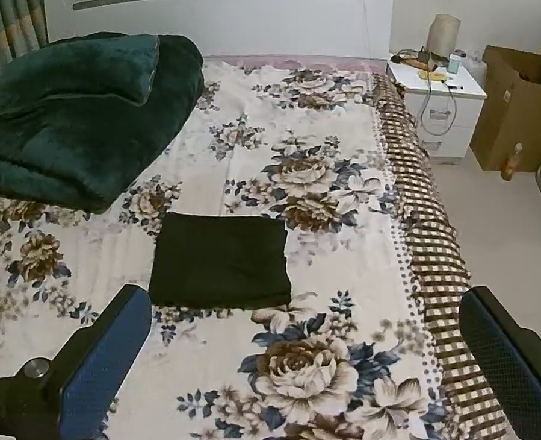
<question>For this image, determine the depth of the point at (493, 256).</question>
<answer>136 cm</answer>
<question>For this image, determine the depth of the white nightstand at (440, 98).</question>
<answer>143 cm</answer>
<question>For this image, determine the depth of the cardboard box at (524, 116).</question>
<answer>141 cm</answer>
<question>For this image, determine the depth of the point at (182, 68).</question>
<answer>127 cm</answer>
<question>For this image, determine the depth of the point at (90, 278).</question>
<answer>82 cm</answer>
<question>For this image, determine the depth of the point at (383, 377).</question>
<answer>64 cm</answer>
